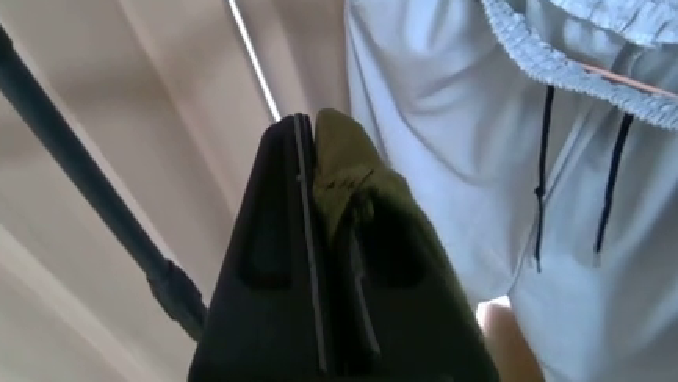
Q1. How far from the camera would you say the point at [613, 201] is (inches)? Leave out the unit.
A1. 15.5

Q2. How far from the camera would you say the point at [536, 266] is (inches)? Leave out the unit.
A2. 20.2

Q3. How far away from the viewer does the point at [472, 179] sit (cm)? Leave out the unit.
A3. 53.4

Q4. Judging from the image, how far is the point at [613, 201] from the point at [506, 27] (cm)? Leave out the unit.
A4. 15.3

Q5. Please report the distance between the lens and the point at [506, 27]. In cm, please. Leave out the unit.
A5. 33.7

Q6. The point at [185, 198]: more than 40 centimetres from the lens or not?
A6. yes

